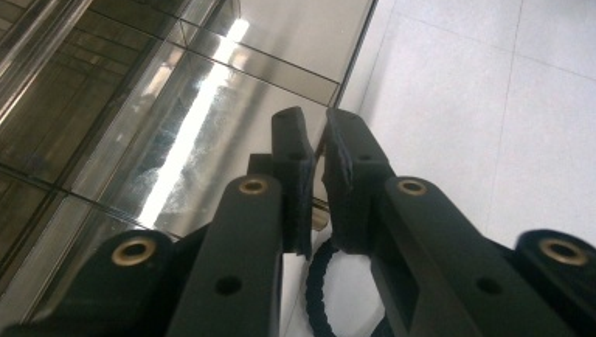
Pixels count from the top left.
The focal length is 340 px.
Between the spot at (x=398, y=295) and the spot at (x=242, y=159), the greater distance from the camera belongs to the spot at (x=242, y=159).
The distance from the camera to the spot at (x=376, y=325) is 7 in.
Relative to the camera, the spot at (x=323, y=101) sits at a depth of 8 in.
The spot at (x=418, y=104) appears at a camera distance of 9 in.
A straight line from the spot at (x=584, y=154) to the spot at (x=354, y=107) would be 6 in long.
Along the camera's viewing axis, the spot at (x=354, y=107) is 9 in out.
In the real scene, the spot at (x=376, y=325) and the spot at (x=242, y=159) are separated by 5 in, point to point.
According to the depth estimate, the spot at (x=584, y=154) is 9 in from the camera.
